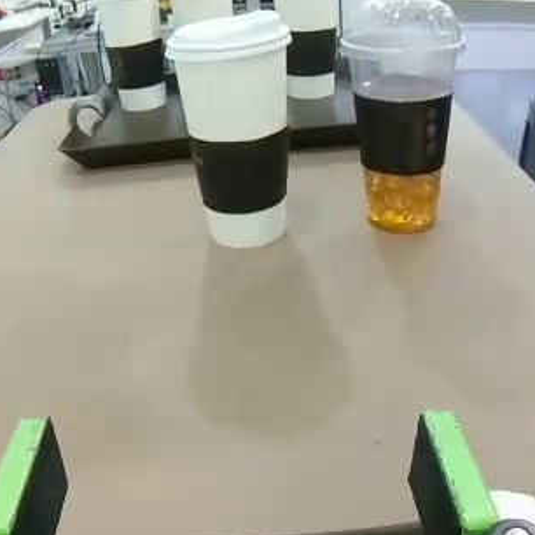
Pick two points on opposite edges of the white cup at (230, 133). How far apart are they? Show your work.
Physical size: about 7.1 cm
Edges: (192, 143), (287, 120)
Size in the image = sqrt((287 - 192)^2 + (143 - 120)^2) = 98 px
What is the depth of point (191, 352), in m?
0.383
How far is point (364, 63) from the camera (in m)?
0.424
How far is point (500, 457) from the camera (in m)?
0.285
